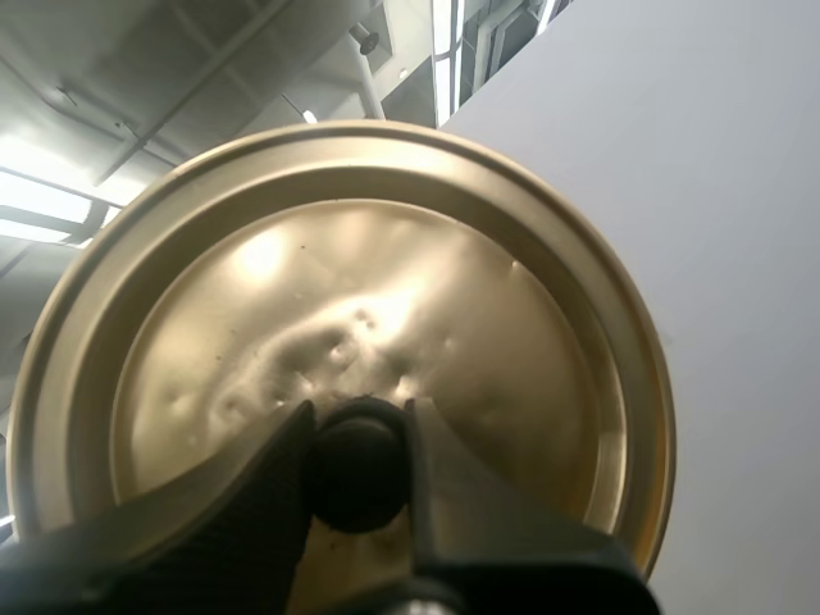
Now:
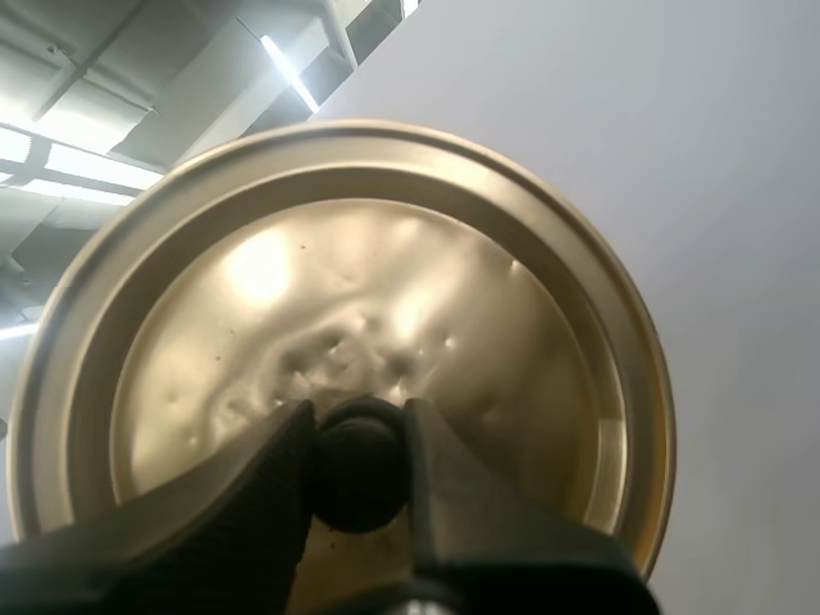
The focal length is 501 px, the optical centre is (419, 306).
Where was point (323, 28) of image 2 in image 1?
[360, 102]
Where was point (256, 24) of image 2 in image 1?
[300, 101]
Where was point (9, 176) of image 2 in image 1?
[68, 235]
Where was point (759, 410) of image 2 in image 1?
[791, 490]
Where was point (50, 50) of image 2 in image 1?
[117, 125]
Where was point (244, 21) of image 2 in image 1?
[289, 98]
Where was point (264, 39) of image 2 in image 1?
[306, 113]
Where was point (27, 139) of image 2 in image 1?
[88, 202]
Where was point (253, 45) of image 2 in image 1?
[295, 118]
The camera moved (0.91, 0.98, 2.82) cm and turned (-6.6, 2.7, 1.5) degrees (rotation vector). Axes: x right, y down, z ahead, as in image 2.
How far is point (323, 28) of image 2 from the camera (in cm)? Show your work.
Match in image 1: (360, 102)
Lens distortion: small
Corrected for the turn = (360, 102) rotated by (6.6, -2.7, -1.5) degrees = (325, 31)
Parallax in y = 31 − 28 = 3 px, too small to triangulate
Estimated depth ≈ 219.4 cm
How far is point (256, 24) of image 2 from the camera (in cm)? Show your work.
Match in image 1: (300, 101)
Lens distortion: small
Corrected for the turn = (300, 101) rotated by (6.6, -2.7, -1.5) degrees = (261, 30)
Parallax in y = 30 − 24 = 6 px, too small to triangulate
Estimated depth ≈ 184.5 cm
